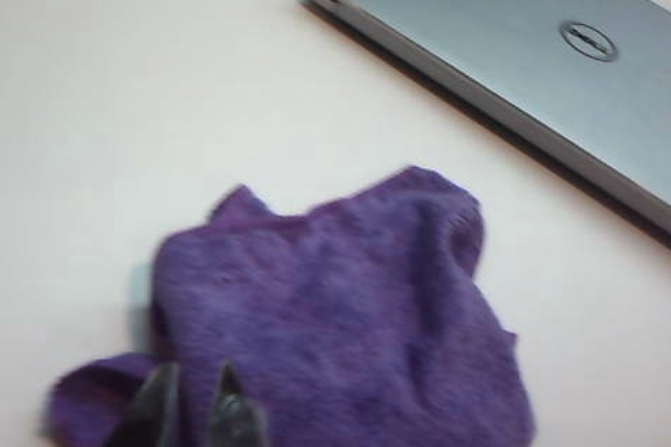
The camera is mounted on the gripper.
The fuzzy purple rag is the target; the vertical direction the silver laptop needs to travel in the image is down.
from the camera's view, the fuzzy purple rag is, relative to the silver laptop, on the left.
